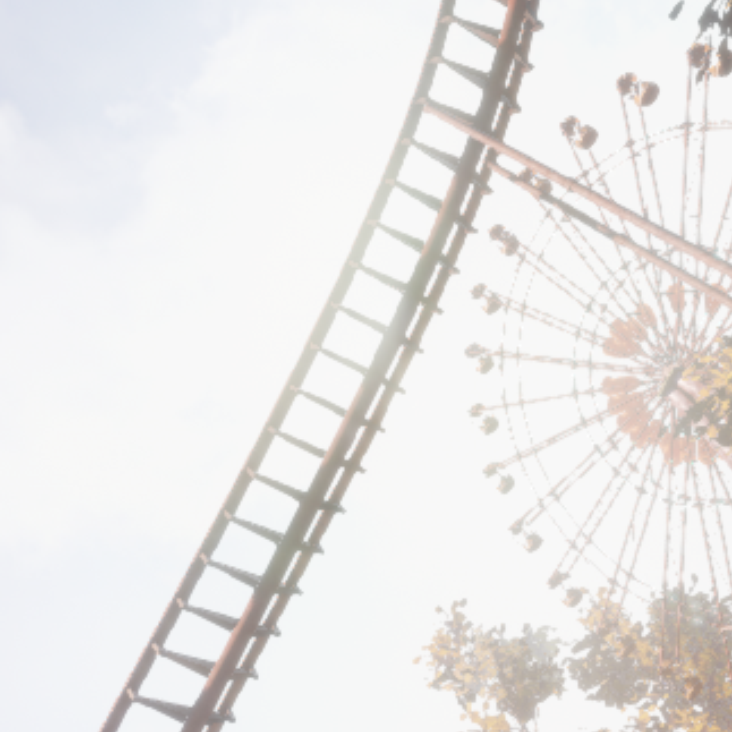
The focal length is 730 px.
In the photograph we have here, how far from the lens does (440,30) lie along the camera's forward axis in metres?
14.3

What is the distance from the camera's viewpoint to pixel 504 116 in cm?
1536

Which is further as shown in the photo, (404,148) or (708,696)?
(708,696)

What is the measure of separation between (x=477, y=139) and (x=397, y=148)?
1922mm

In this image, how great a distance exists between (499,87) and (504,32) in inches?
43.1

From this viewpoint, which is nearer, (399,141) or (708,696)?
(399,141)

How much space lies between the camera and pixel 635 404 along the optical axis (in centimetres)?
5335

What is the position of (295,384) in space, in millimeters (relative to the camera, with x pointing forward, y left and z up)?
(14107, 1321, -342)

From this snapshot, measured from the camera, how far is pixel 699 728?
230 feet

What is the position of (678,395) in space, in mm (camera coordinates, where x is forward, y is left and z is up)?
(46911, -20712, -1914)

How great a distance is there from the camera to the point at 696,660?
68.9m

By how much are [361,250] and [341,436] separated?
12.0 feet

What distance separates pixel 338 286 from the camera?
46.4 feet

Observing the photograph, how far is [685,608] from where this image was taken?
74949mm

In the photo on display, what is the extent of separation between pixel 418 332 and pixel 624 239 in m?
4.61

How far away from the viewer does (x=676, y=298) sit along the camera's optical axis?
4995 centimetres

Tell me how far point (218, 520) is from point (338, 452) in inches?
103

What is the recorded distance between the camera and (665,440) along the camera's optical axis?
51483mm

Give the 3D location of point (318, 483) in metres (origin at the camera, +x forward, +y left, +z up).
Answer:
(13.74, 0.86, -2.21)

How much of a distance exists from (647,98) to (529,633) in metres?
46.5
